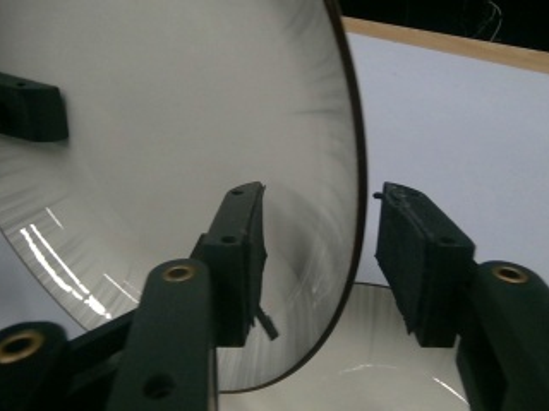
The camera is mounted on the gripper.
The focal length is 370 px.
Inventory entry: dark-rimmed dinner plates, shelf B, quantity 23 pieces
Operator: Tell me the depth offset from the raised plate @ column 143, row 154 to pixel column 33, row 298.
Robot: The gap is 3.2 in.
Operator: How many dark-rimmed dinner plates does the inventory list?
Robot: The inventory lists 23 pieces.
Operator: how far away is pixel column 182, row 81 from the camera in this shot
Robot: Close to 5.3 in.
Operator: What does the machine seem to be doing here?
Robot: Gripping or handling a plate
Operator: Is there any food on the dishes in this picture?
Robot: No, none is visible.
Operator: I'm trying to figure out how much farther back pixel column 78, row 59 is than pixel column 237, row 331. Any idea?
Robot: My estimate is 2.7 in.
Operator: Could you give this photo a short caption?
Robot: Robot gripper at a plate's rim
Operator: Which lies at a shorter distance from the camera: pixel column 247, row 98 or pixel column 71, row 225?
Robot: The nearer one is pixel column 247, row 98.
